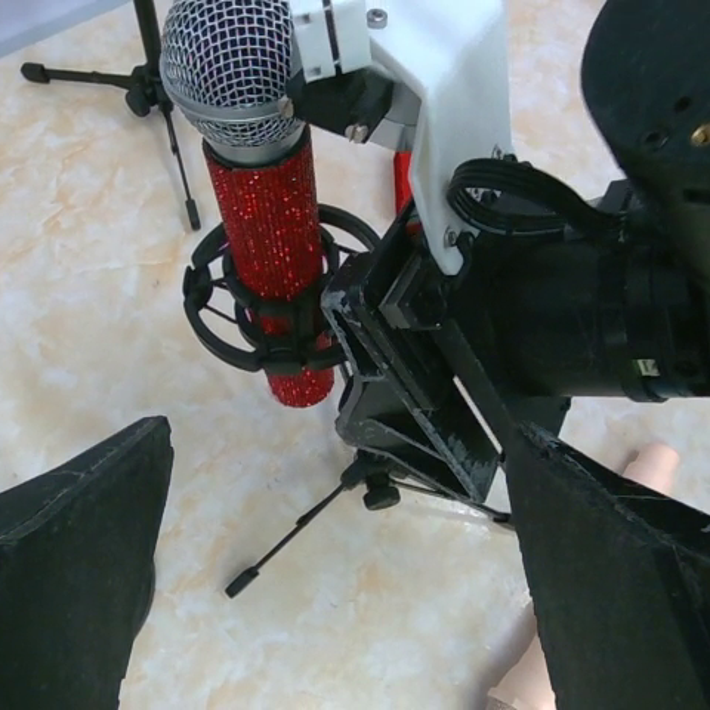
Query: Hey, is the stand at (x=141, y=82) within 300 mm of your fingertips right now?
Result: Nope
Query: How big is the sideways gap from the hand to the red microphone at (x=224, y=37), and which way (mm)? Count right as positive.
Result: -30
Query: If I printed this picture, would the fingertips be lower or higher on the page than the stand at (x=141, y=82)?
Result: Lower
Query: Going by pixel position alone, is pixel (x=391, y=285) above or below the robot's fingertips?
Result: Above
